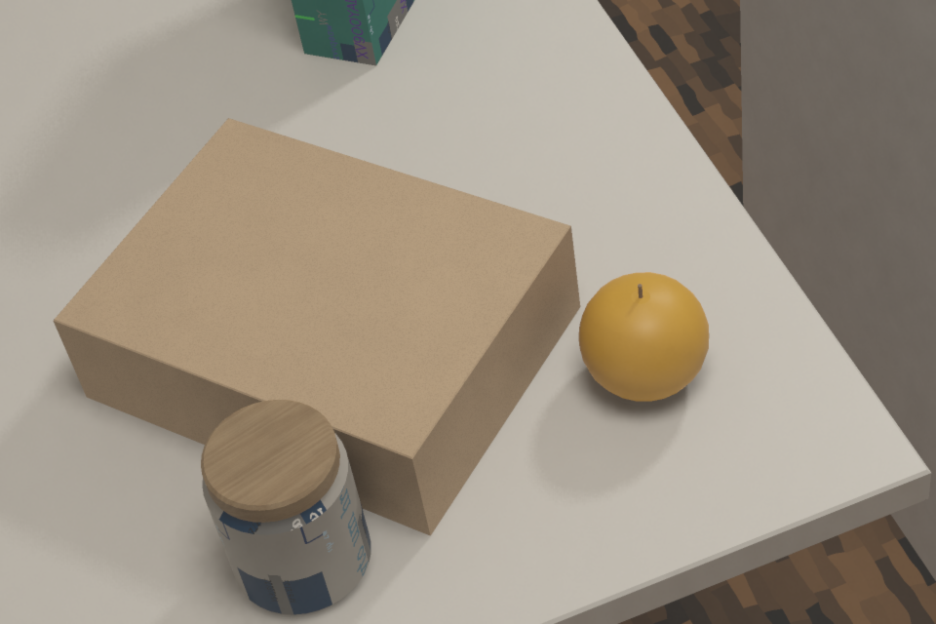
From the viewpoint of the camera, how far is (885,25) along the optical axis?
170.7 centimetres

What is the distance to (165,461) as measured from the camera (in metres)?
1.166

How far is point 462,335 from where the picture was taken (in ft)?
3.616

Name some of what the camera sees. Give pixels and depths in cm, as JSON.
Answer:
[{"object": "jar", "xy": [286, 506], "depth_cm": 100.3}]

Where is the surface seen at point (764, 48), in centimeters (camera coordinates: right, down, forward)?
(32.0, -28.4, 202.2)

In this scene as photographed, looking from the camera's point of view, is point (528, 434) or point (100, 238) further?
point (100, 238)

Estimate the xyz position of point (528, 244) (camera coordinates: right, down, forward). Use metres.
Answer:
(0.037, -0.041, 1.144)

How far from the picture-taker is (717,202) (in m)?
1.256

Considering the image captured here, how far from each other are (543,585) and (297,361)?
19.5 cm

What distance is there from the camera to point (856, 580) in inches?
83.16

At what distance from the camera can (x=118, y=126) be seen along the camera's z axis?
1379mm

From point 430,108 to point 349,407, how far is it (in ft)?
1.123

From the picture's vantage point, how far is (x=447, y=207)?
117.4cm

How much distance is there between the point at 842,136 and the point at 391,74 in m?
0.677

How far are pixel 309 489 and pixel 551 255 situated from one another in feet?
0.752

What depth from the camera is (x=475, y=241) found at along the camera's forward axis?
3.778 ft

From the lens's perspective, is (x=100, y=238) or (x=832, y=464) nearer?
(x=832, y=464)

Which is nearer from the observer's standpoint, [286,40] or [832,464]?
[832,464]
